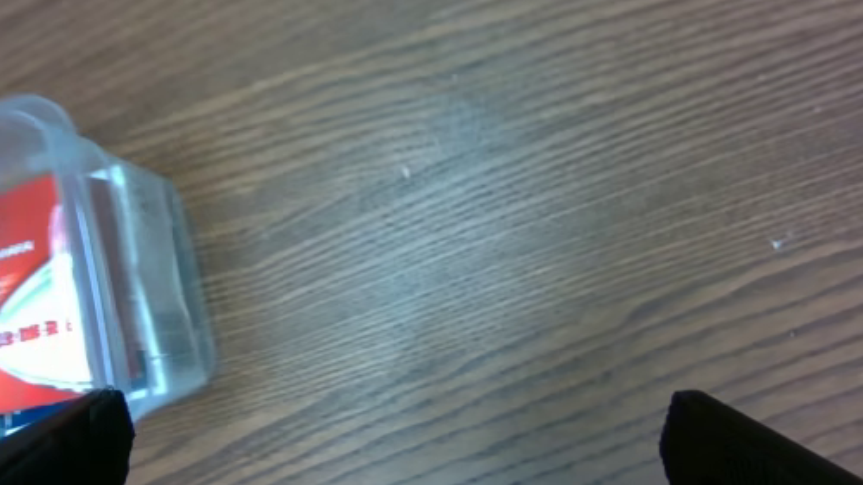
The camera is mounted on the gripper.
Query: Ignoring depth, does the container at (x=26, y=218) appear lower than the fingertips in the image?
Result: no
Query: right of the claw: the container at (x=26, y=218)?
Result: no
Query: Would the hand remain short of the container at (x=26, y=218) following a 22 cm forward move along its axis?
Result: no
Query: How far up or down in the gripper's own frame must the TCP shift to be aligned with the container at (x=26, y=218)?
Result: 2.1 cm down
